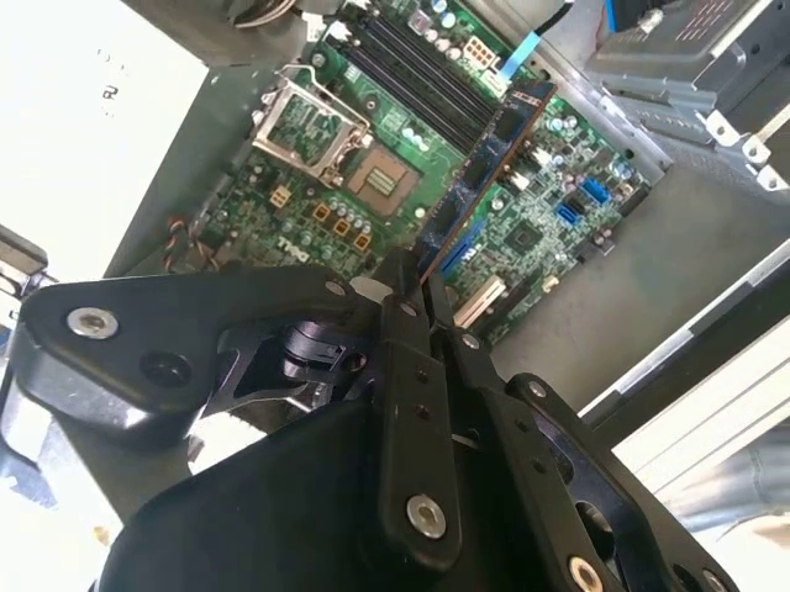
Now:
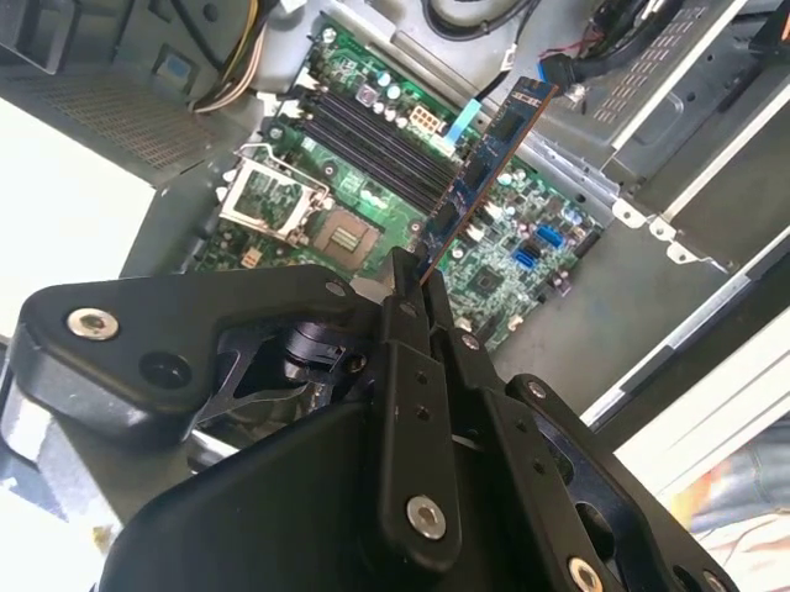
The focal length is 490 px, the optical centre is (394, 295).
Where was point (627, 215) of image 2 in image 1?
[721, 130]
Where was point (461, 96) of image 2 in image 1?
[514, 33]
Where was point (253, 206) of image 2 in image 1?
[287, 140]
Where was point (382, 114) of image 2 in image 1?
[434, 43]
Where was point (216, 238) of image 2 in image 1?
[244, 173]
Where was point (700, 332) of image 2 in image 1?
[784, 269]
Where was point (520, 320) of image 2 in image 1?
[555, 281]
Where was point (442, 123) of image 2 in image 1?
[496, 59]
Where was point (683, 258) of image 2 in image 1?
[773, 184]
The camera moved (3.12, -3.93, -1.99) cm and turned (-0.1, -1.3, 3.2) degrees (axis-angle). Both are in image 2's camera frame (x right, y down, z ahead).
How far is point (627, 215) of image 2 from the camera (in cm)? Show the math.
Match in image 1: (721, 130)
Lens distortion: small
With the camera's turn undone = (721, 130) rotated by (0.1, 1.3, -3.2) degrees = (728, 108)
Disparity in y = 108 - 215 = -107 px
Pixels from centre = 108 - 295 = -187 px
Depth = (focal length * move down - pixels from centre * move ahead) / disparity = (490 * (-3.93) - (-187) * (-1.99)) / (-107) = (-1925.7 - 372.13) / (-107) = -2297.83 / (-107) = 21.5 cm
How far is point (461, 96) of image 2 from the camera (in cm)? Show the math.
Match in image 1: (514, 33)
Lens distortion: small
With the camera's turn undone = (514, 33) rotated by (0.1, 1.3, -3.2) degrees = (511, 24)
Disparity in y = 24 - 96 = -72 px
Pixels from centre = 24 - 295 = -271 px
Depth = (focal length * move down - pixels from centre * move ahead) / disparity = (490 * (-3.93) - (-271) * (-1.99)) / (-72) = (-1925.7 - 539.29) / (-72) = -2464.99 / (-72) = 34.2 cm
